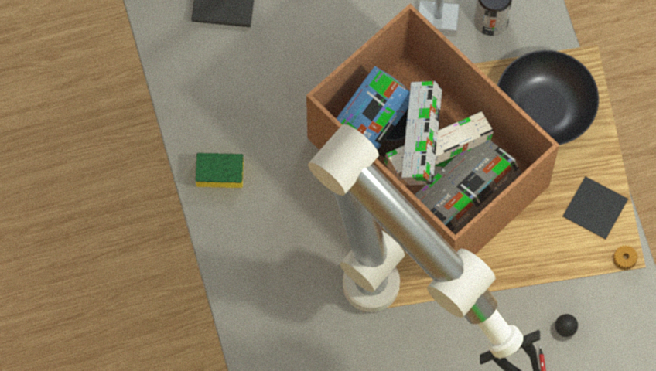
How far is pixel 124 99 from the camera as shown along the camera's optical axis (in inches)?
217.55

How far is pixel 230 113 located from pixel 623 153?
108.2cm

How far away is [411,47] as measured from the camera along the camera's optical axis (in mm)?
4763

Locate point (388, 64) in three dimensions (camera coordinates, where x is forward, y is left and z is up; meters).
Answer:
(4.777, -0.114, 0.227)

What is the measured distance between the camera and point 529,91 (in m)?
4.788

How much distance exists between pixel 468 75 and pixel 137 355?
1117 millimetres

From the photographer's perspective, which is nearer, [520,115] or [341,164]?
[341,164]

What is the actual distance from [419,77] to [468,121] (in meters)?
0.204

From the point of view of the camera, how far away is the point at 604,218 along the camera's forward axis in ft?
15.435

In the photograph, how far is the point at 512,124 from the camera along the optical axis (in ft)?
15.166

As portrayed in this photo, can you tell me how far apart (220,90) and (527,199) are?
61.9 centimetres

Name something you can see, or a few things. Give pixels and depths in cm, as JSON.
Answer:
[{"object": "sponge", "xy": [219, 170], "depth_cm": 470.7}, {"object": "ball", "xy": [566, 325], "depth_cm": 459.9}]

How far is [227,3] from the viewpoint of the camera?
15.880 ft

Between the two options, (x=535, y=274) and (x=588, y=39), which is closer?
(x=535, y=274)

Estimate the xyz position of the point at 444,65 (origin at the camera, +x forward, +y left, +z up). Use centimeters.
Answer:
(468.7, -21.5, 22.2)

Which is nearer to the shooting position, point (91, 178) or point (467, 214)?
point (467, 214)

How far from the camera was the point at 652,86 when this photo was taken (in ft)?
18.156

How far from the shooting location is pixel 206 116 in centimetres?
478.0
